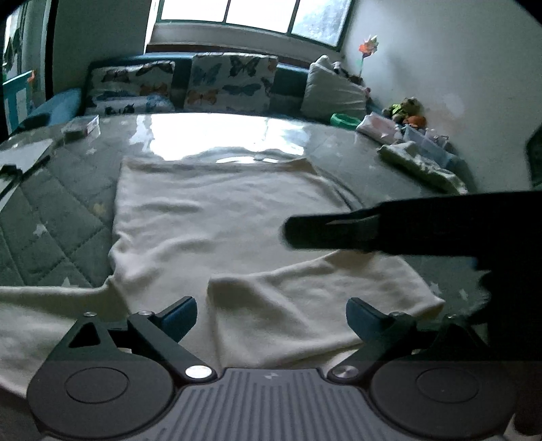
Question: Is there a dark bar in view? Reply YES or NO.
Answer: YES

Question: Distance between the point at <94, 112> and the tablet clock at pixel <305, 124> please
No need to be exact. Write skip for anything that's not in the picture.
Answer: skip

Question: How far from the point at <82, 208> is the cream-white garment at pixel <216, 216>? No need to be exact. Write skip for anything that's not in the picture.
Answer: approximately 16 centimetres

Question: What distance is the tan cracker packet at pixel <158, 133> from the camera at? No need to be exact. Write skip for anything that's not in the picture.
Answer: skip

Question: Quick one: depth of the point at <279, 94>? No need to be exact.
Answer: approximately 173 centimetres

